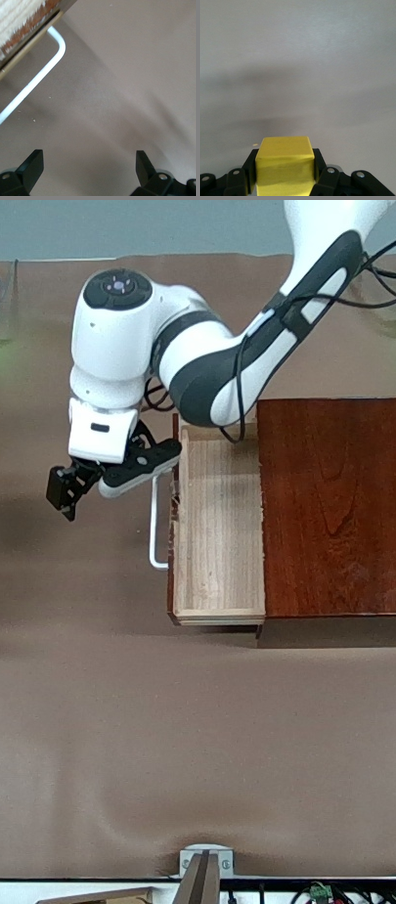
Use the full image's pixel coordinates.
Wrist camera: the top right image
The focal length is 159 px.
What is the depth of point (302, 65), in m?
0.265
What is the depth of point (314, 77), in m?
0.271
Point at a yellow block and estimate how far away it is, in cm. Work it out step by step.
Position in the image: (284, 165)
Edge pixels: (255, 167), (314, 165)
Apparent size = sqrt((314 - 255)**2 + (167 - 165)**2) = 59 px
Actual size ~ 4.7 cm
Distance = focal length * actual size / apparent size = 159 * 4.7 / 59 = 12.7 cm
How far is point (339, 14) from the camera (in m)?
0.246
